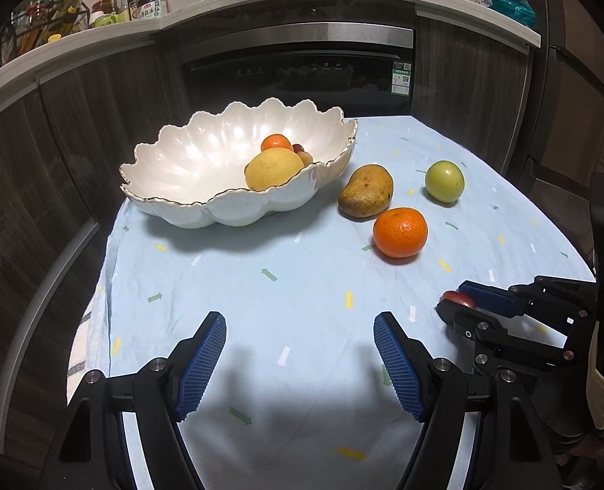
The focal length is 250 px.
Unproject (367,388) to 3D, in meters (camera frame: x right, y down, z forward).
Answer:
(0.040, 0.087, 0.130)

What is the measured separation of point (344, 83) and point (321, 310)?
0.533m

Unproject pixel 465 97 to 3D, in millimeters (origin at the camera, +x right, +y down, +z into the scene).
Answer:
(394, -358, 423)

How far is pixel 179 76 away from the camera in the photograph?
0.505 metres

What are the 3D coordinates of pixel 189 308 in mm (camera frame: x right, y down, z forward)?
(-88, 49, 176)

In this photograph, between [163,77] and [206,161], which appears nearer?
[206,161]

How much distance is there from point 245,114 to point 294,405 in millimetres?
392

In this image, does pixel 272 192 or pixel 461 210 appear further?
pixel 461 210

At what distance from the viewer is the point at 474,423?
9.8 centimetres

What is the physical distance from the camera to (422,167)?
1.027 ft

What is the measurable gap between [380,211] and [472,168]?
0.722 feet

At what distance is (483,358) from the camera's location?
9.4cm

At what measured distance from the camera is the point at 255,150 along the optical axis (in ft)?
1.161

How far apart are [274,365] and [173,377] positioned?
8.9cm

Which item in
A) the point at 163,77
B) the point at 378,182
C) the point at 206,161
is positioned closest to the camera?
the point at 378,182

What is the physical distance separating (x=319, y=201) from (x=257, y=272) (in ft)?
0.357

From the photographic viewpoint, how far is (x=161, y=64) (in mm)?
455

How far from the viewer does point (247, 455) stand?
10.2 centimetres

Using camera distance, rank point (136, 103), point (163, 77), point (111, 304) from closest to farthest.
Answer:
1. point (111, 304)
2. point (136, 103)
3. point (163, 77)

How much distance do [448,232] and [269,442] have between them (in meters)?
0.238

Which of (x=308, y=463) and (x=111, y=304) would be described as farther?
(x=111, y=304)

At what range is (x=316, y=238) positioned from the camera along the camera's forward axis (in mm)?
225

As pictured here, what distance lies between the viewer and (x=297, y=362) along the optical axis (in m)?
0.146
